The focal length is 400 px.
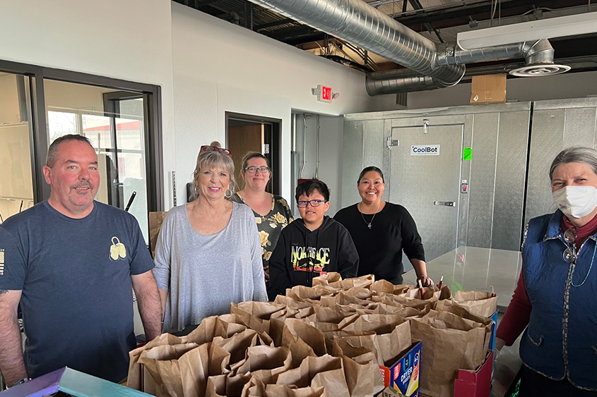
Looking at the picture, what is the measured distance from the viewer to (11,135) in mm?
3088

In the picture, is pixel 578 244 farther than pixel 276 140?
No

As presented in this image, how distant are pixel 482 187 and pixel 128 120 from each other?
411 cm

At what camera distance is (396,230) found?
256 centimetres

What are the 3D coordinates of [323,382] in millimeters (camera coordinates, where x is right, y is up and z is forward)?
(49, -363, 791)

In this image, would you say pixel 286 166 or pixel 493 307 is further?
pixel 286 166

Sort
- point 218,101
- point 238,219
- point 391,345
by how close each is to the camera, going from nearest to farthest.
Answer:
point 391,345, point 238,219, point 218,101

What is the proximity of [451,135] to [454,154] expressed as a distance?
25cm

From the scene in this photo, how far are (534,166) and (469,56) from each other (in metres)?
1.50

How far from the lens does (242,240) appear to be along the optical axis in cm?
181

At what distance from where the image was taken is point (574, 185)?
133 centimetres

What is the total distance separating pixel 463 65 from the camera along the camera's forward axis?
5342 millimetres

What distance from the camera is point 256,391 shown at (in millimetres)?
761

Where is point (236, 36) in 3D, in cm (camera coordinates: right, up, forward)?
(-64, 168, 417)

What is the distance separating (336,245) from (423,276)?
0.64 m

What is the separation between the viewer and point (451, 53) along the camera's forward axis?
4572 millimetres

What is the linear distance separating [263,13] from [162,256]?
403 centimetres

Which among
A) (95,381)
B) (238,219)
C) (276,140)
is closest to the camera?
(95,381)

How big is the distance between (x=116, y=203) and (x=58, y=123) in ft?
2.68

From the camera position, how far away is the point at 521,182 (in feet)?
15.8

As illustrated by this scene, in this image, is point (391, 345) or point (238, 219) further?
point (238, 219)

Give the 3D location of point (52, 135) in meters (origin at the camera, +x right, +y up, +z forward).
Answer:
(-1.77, 0.45, 2.89)

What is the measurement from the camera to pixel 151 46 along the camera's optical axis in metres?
3.19
